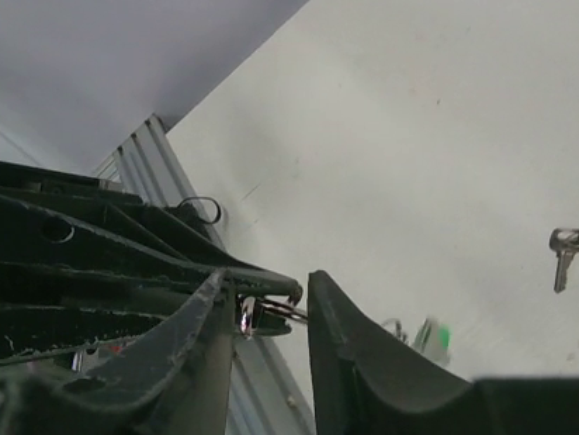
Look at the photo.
depth to the surface at 132,38 - 74.5 cm.
farther item, the surface at 512,278 vs the surface at 323,300 - The surface at 512,278.
greater camera distance (the surface at 264,151, the surface at 312,292) - The surface at 264,151.
the surface at 401,3 depth from viewpoint - 65.0 cm.
the surface at 520,93 depth from viewpoint - 50.8 cm.
